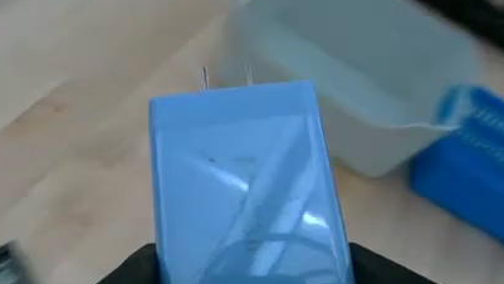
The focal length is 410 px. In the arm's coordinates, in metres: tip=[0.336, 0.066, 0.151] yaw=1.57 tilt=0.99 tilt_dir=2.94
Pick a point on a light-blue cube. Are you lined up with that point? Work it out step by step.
Light-blue cube: at (246, 191)
Where the gripper would land, going straight down: (249, 257)
Error right in the picture ≈ -0.007 m
Error up in the picture ≈ 0.008 m
Picture right, in the arm's axes = (cos(yaw), sin(yaw)) = (cos(1.57), sin(1.57)) = (0.001, 1.000)
Picture up, in the arm's axes = (-sin(yaw), cos(yaw)) = (-1.000, 0.001)
Move = error right × picture right + error up × picture up = -0.007 × (0.001, 1.000) + 0.008 × (-1.000, 0.001) = (-0.008, -0.007) m
Target = tip + move = (0.336, 0.066) + (-0.008, -0.007) = (0.328, 0.059) m
Distance to move = √((-0.008)² + (-0.007)²) = 0.011 m
Lined up (within 0.02 m)? 0.011 < 0.02, so yes
